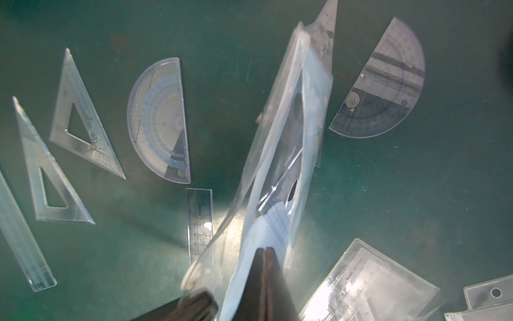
How far do the fingertips need to slide left or right to match up with the short straight ruler? Answer in m. Return JSON. Use signs: + is right.
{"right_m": -0.065}
How far forward is the short straight ruler, measured from the fingertips along where the gripper points? Answer in m. Return JSON.
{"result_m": 0.070}
